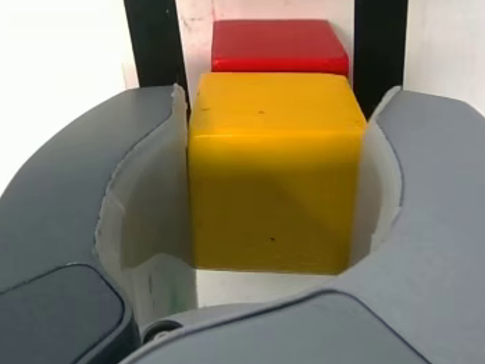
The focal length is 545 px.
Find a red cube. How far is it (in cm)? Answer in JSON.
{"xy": [281, 43], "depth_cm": 16.6}
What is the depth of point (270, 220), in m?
0.120
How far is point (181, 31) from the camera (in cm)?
19.5
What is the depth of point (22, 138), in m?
0.220
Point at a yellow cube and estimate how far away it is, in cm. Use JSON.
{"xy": [271, 171], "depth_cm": 11.5}
